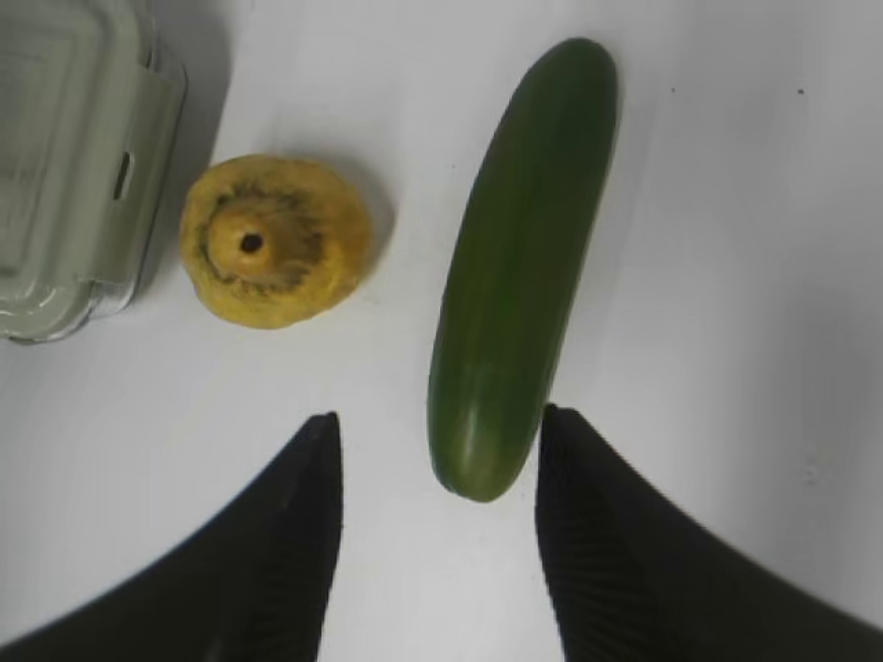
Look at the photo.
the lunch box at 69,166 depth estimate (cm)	26.2
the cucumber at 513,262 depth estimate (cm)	24.7
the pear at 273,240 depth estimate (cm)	22.0
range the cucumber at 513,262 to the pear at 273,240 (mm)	85
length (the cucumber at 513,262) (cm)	17.9
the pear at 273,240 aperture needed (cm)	7.3
